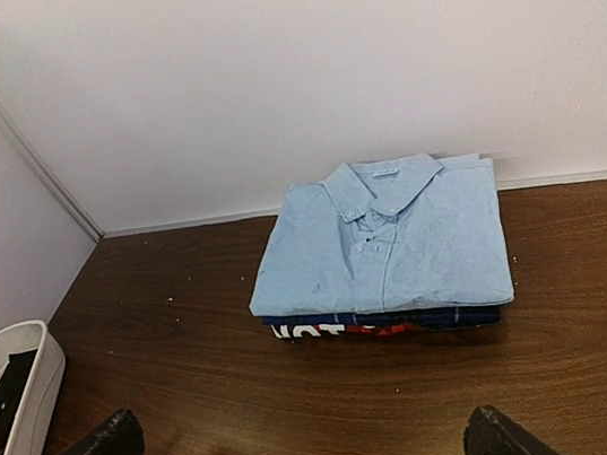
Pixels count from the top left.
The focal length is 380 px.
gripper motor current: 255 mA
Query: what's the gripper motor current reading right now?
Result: the gripper motor current is 255 mA.
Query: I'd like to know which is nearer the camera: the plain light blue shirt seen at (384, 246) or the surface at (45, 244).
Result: the plain light blue shirt seen at (384, 246)
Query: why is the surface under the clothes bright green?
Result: it isn't, it's dark brown
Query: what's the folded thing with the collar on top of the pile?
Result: it's a folded light blue button-up shirt.
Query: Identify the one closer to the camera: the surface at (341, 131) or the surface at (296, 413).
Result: the surface at (296, 413)
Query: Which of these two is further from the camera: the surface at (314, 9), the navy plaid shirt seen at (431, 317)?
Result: the surface at (314, 9)
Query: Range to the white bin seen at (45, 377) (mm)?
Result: 508 millimeters
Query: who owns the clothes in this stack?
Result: can't tell from the photo
